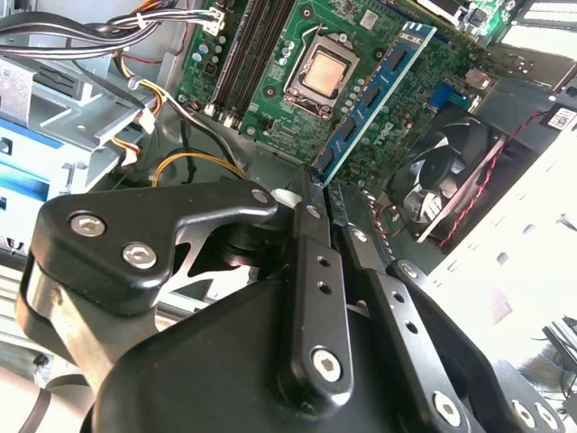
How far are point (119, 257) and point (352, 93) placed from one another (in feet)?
1.018

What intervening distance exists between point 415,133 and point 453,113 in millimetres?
76

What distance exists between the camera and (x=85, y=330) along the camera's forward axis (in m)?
0.069

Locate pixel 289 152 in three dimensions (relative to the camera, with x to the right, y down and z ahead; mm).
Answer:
(3, -63, 374)

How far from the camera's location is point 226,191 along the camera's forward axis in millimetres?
110

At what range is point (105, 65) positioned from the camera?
11.17 inches

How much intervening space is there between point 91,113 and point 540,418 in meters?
0.291

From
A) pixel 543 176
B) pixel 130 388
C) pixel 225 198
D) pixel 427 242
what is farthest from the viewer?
pixel 427 242

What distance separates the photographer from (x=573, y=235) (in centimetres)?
43.6

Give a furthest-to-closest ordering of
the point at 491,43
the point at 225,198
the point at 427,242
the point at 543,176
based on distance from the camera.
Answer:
the point at 491,43, the point at 427,242, the point at 543,176, the point at 225,198

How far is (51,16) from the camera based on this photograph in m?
0.224

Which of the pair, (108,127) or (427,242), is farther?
(427,242)

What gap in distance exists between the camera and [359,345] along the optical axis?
8.3 cm

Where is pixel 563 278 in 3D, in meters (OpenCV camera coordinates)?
(0.378, 0.089, 0.484)

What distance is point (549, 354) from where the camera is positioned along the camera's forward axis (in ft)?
5.915

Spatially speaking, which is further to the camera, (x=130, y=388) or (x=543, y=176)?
(x=543, y=176)

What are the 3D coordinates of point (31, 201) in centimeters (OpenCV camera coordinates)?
(-16.3, -0.8, 22.5)

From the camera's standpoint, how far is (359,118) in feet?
0.522

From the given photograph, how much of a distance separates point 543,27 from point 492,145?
0.129m

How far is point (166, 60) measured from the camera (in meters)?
0.330

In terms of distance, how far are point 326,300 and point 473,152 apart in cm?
21.5

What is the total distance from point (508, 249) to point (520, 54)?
0.848ft

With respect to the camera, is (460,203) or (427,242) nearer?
(460,203)
